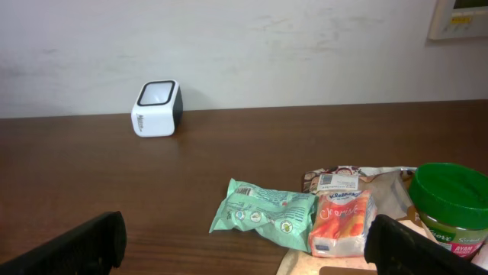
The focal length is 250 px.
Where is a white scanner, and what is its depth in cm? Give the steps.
Location: (157, 108)
Edges: (132, 108), (182, 108)
Size in the image = 182 − 132 = 50 px
Real size ≈ 11.0 cm
Distance from the camera = focal length × real size ÷ size in the image = 250 × 11.0 ÷ 50 = 55.0 cm
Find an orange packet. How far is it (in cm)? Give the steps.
Location: (341, 224)
Edges: (334, 256), (351, 191)
Size in the image = √((351 − 334)² + (256 − 191)²) = 67 px
Real size ≈ 6.6 cm
Distance from the camera = focal length × real size ÷ size in the image = 250 × 6.6 ÷ 67 = 24.6 cm
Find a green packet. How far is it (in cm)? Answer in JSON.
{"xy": [262, 216], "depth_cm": 26.3}
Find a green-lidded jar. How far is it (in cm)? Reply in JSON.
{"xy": [451, 200], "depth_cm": 20.7}
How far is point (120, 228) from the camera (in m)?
0.096
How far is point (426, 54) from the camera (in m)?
0.528
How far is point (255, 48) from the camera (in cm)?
55.5
